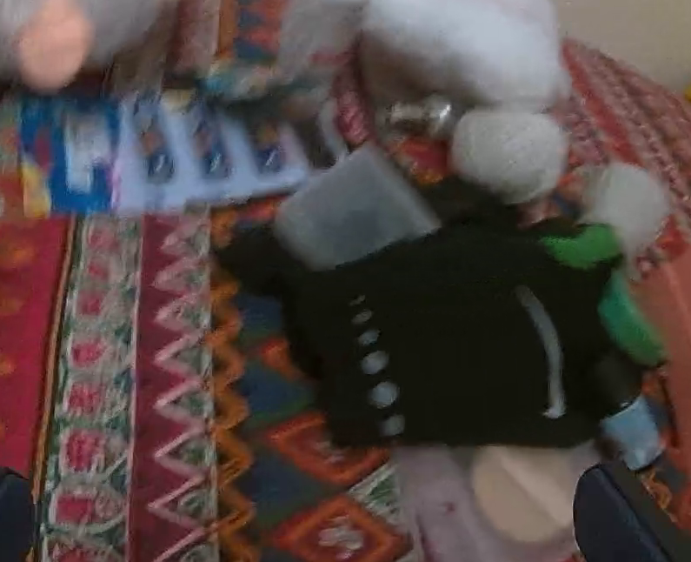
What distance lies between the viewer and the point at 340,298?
0.758 ft

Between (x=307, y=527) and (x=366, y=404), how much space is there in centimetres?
5.6

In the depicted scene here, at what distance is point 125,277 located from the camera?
22.8 centimetres

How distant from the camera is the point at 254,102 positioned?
1.114 ft

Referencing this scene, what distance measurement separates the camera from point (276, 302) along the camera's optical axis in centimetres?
24.9

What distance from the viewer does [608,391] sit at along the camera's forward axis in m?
0.231

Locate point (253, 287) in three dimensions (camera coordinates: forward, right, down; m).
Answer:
(0.247, -0.042, 0.003)

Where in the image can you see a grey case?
(352,208)

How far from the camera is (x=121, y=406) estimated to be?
0.192 m

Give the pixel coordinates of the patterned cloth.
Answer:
(169,470)

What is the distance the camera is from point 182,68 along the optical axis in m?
0.340

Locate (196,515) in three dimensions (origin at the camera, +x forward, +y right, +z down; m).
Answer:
(0.179, -0.053, 0.086)

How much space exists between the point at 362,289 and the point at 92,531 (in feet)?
0.477

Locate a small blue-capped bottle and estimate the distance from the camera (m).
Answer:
(636, 428), 0.229 m

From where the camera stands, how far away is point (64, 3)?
9.11 inches

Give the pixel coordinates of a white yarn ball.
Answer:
[508,147]

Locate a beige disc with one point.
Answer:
(517, 496)

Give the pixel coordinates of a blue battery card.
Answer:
(169, 157)
